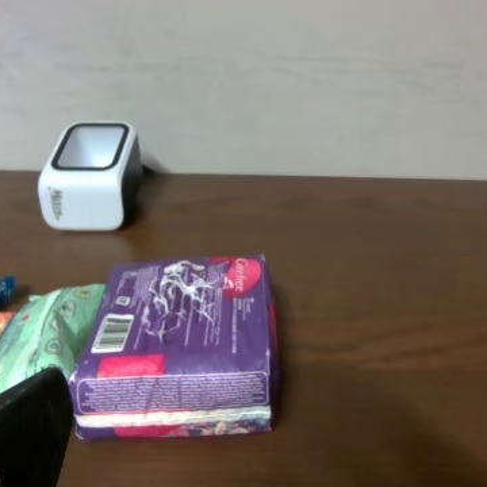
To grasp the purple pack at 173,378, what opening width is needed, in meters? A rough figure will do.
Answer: I'd say 0.11 meters.
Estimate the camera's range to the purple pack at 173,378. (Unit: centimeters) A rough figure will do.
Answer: Approximately 24 centimeters.
